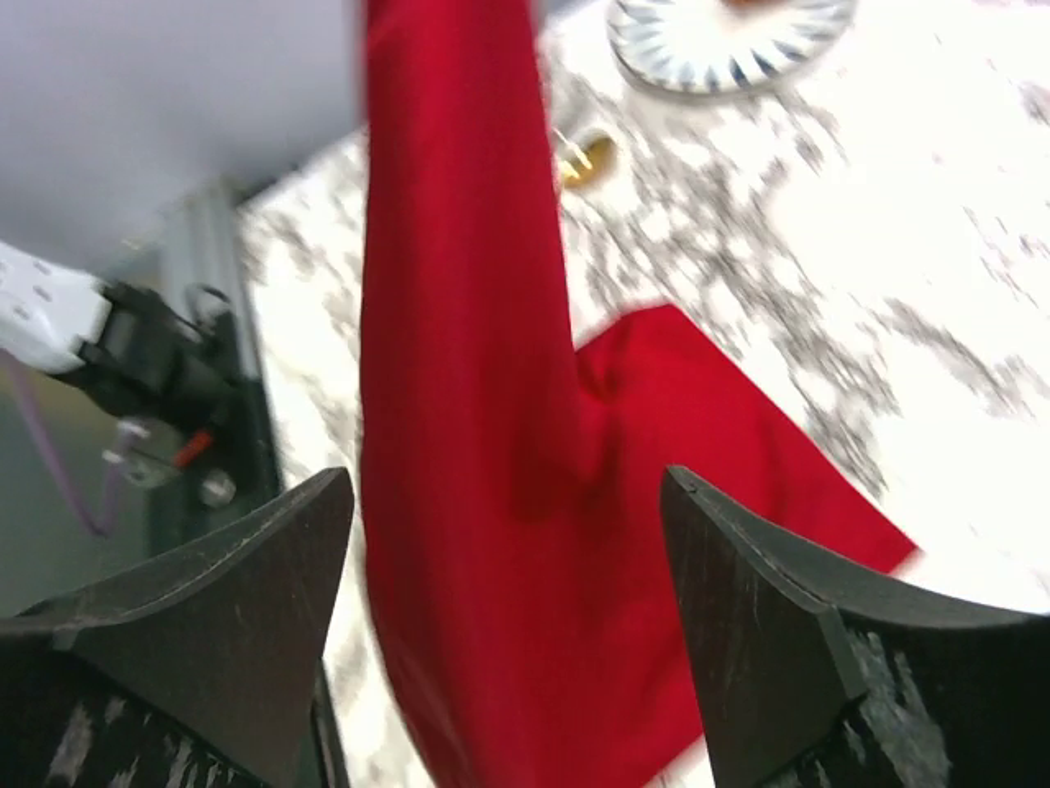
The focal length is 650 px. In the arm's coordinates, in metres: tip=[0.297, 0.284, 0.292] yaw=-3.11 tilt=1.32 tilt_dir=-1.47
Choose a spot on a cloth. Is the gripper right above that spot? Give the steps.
Cloth: at (593, 672)
Spot straight below the gripper: (655, 614)
Offset right in the picture: about -0.038 m
Offset up in the picture: about -0.032 m
Picture right, in the arm's axes = (cos(yaw), sin(yaw)) = (cos(-3.11), sin(-3.11)) = (-1.000, -0.032)
Picture up, in the arm's axes = (-sin(yaw), cos(yaw)) = (0.032, -1.000)
Move = offset right * picture right + offset up * picture up = -0.038 * (-1.000, -0.032) + (-0.032) * (0.032, -1.000) = (0.037, 0.033) m
New position = tip + move = (0.297, 0.284) + (0.037, 0.033) = (0.334, 0.317) m
Length of the move = sqrt(0.037^2 + 0.033^2) = 0.050 m
Lined up (within 0.02 m)? 0.050 >= 0.02, so no
